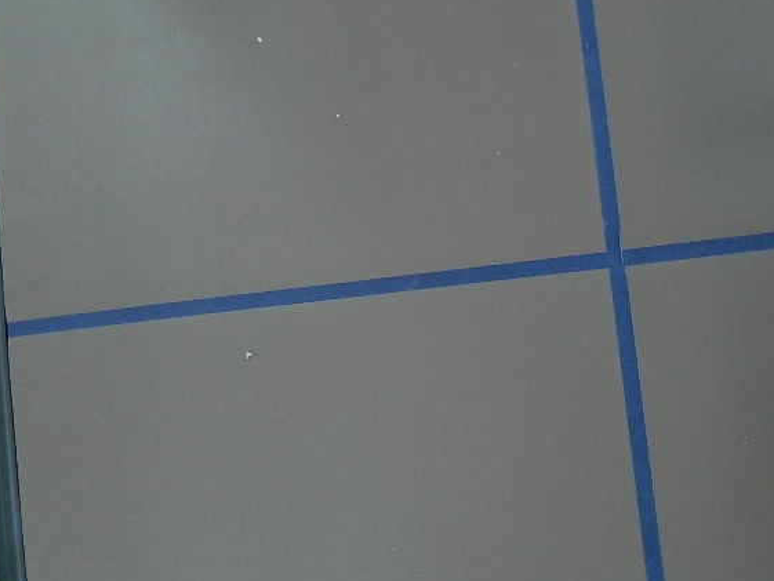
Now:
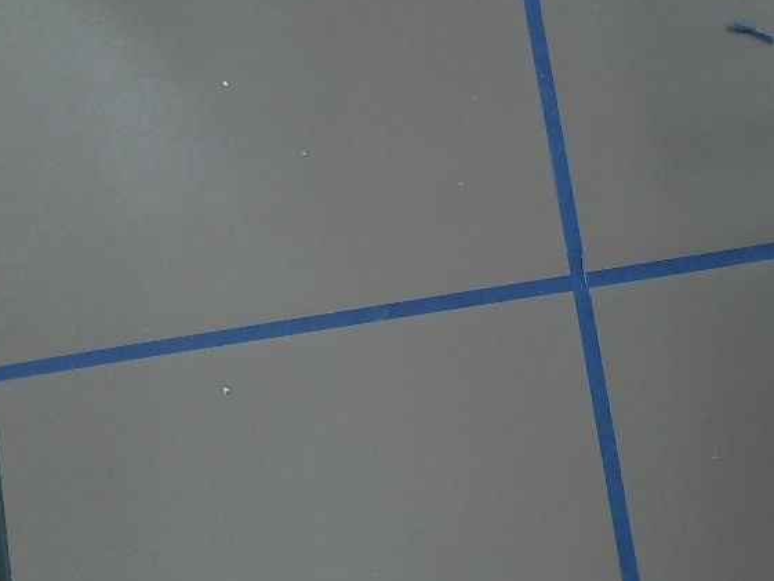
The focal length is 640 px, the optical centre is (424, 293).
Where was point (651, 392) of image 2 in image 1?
[684, 375]
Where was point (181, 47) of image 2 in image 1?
[215, 1]
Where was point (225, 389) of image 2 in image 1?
[247, 354]
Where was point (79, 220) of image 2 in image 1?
[104, 174]
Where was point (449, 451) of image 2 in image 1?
[474, 426]
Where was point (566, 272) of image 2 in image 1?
[602, 249]
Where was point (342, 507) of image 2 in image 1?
[363, 477]
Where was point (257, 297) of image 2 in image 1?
[284, 261]
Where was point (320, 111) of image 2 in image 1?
[356, 72]
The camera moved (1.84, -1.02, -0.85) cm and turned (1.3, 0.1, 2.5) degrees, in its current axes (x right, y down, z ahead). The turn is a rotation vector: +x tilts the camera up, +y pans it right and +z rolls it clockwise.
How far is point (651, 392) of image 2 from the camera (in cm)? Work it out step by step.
In image 1: (684, 375)
Lens distortion: small
Without the rotation = (684, 375) rotated by (-1.3, -0.1, -2.5) degrees = (687, 378)
Disparity in x = 687 - 651 = 36 px
Pixels from centre = 687 - 424 = 263 px
Depth = (focal length * move right - pixels from centre * move ahead) / disparity = (640 * 1.84 - 263 * (-0.85)) / 36 = (1177.6 - (-223.55)) / 36 = 1401.15 / 36 = 38.9 cm
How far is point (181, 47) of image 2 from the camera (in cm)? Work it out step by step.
In image 1: (215, 1)
Lens distortion: small
Without the rotation = (215, 1) rotated by (-1.3, -0.1, -2.5) degrees = (204, 27)
Disparity in x = 204 - 181 = 23 px
Pixels from centre = 204 - 424 = -220 px
Depth = (focal length * move right - pixels from centre * move ahead) / disparity = (640 * 1.84 - (-220) * (-0.85)) / 23 = (1177.6 - 187) / 23 = 990.6 / 23 = 43.1 cm
